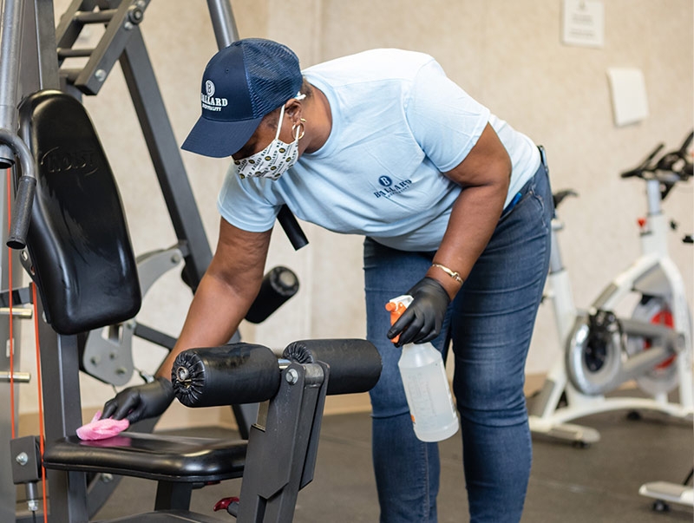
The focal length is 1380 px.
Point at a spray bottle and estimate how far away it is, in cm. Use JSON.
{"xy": [425, 383], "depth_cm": 277.3}
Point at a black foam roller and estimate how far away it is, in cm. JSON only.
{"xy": [225, 375], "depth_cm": 230.6}
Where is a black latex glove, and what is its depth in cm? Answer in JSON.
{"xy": [140, 402], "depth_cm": 276.7}
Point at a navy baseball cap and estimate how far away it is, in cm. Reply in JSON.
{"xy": [242, 94], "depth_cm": 250.9}
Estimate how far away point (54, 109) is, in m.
2.877
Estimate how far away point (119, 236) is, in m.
2.926
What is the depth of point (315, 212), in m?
2.834
